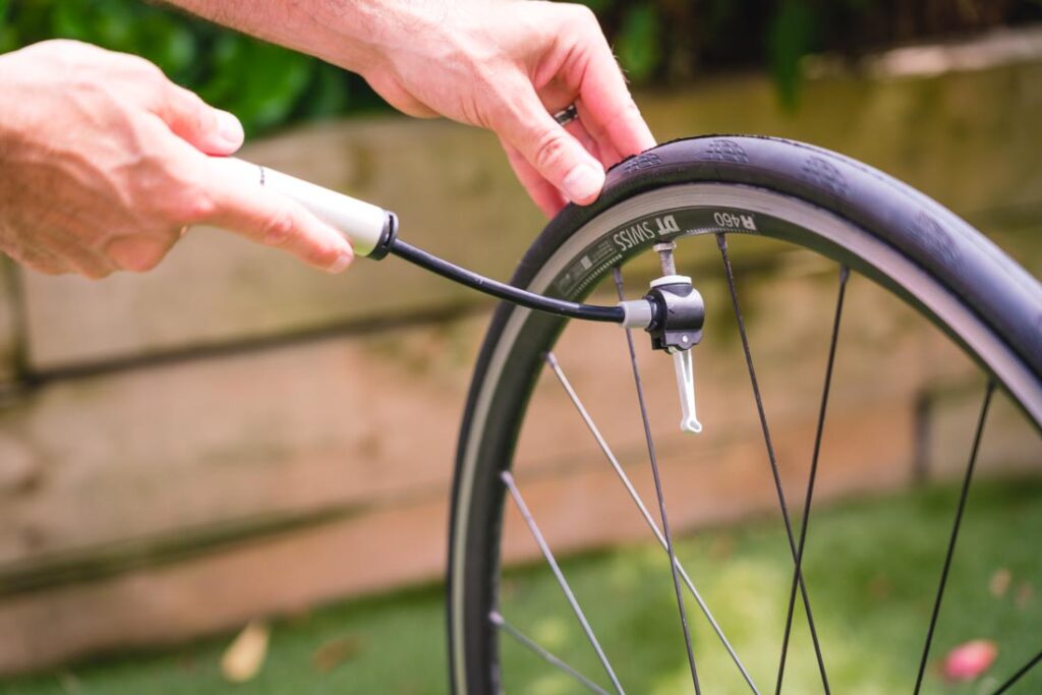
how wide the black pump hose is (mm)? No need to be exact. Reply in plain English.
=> 8 mm, roughly.
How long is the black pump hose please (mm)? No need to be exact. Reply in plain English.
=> Somewhere around 124 mm.
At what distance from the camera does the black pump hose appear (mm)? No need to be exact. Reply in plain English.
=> That's 842 mm.
